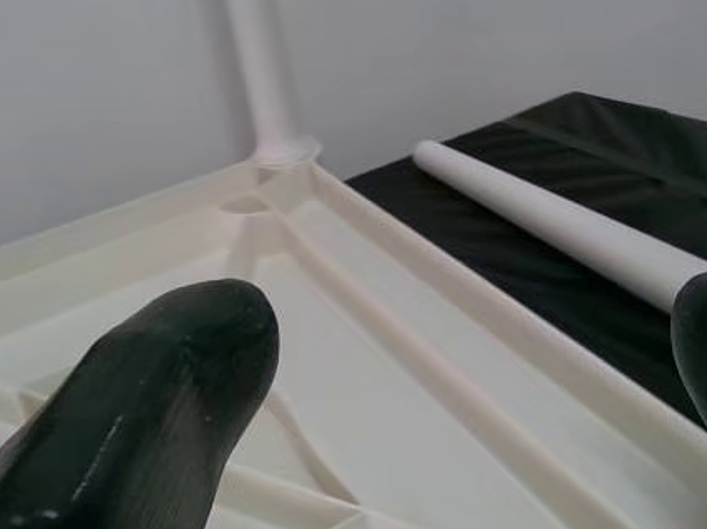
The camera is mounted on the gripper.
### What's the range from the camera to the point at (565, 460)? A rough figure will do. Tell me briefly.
285 millimeters or so.

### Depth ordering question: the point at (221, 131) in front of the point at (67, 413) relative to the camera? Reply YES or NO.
NO.

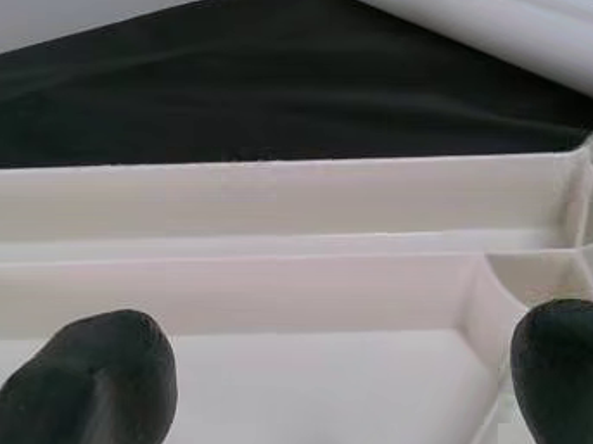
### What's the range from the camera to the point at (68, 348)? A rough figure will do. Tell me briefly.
80 millimeters or so.

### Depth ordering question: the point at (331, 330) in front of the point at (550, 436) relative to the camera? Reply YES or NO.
NO.

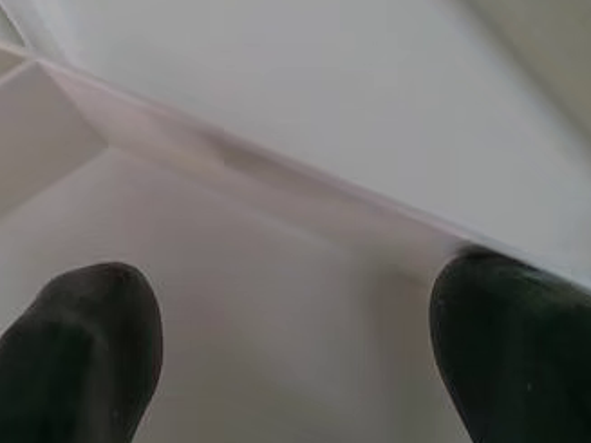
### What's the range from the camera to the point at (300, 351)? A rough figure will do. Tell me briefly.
112 millimeters or so.

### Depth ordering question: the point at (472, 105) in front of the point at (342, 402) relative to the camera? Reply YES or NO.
NO.

